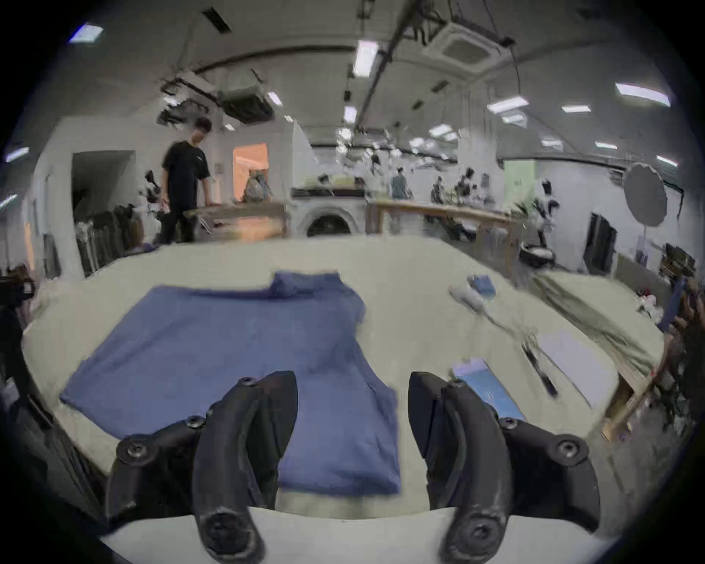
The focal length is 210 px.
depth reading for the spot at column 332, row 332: 38.9 cm
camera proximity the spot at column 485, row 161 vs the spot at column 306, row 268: The spot at column 306, row 268
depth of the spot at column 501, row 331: 38.4 cm
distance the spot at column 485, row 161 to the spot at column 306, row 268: 726.7 cm
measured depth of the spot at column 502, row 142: 480.2 cm
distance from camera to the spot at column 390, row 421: 22.3 cm
